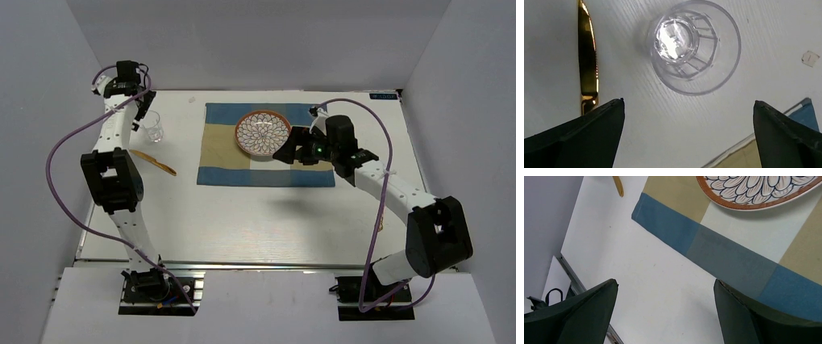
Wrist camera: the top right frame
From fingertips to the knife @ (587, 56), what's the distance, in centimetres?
Roughly 16.8 cm

